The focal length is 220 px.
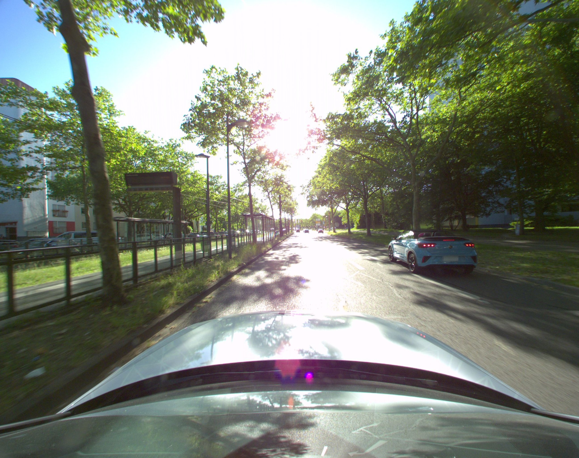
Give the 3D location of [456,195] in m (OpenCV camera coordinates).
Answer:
(19.92, -3.92, 26.44)

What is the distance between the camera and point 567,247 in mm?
10094

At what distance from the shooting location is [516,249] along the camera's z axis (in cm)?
1066

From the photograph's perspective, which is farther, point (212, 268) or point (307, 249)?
point (307, 249)

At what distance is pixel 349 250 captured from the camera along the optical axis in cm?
1484

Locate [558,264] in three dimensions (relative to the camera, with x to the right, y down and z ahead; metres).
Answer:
(8.45, 1.17, 6.92)

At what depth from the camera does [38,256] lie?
317 centimetres

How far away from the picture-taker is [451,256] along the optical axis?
6384 mm

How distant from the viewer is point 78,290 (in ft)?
13.9

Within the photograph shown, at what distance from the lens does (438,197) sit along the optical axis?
2760cm

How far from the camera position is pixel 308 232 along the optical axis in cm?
7788

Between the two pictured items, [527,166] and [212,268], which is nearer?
[212,268]

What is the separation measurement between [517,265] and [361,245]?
11.0 metres

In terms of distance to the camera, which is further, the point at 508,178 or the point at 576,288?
the point at 508,178

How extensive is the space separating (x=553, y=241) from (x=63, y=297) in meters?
20.9

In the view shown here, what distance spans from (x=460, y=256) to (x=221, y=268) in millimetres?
7190

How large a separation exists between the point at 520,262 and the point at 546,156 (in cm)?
1291

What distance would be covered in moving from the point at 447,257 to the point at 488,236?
616 inches

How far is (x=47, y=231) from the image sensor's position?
101 feet

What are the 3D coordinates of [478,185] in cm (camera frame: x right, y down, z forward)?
(1897, -425, 2222)

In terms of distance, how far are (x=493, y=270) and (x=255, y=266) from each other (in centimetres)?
837

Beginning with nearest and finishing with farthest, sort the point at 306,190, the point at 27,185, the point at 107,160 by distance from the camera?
the point at 107,160 → the point at 27,185 → the point at 306,190

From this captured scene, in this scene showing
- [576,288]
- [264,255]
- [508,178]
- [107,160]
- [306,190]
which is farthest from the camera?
[306,190]
